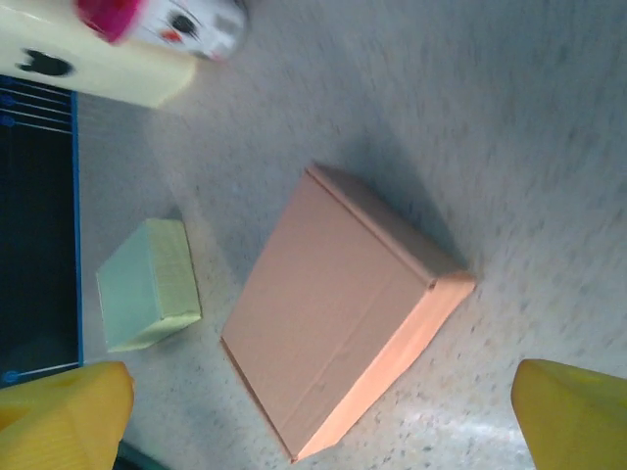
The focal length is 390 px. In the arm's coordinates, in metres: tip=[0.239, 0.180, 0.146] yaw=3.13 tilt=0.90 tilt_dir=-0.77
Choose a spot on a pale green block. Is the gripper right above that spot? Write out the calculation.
Pale green block: pixel (147, 283)
Where the gripper would land: (498, 328)
Error right in the picture ~ -0.306 m
Error up in the picture ~ 0.022 m
Picture right, in the arm's axes = (cos(yaw), sin(yaw)) = (cos(3.13), sin(3.13)) = (-1.000, 0.012)
Picture up, in the arm's axes = (-sin(yaw), cos(yaw)) = (-0.012, -1.000)
Move = error right * picture right + error up * picture up = -0.306 * (-1.000, 0.012) + 0.022 * (-0.012, -1.000) = (0.306, -0.026) m
New position = tip + move = (0.239, 0.180) + (0.306, -0.026) = (0.545, 0.154) m
Distance to move = sqrt(0.306**2 + (-0.026)**2) = 0.307 m
Lined up (within 0.02 m)? 0.307 >= 0.02, so no
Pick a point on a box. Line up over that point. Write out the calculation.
Box: pixel (349, 293)
Where the gripper would land: (498, 328)
Error right in the picture ~ -0.059 m
Error up in the picture ~ 0.017 m
Picture right, in the arm's axes = (cos(yaw), sin(yaw)) = (cos(3.13), sin(3.13)) = (-1.000, 0.012)
Picture up, in the arm's axes = (-sin(yaw), cos(yaw)) = (-0.012, -1.000)
Move = error right * picture right + error up * picture up = -0.059 * (-1.000, 0.012) + 0.017 * (-0.012, -1.000) = (0.059, -0.018) m
New position = tip + move = (0.239, 0.180) + (0.059, -0.018) = (0.298, 0.162) m
Distance to move = sqrt(0.059**2 + (-0.018)**2) = 0.062 m
Lined up already (within 0.02 m)? 0.062 >= 0.02, so no
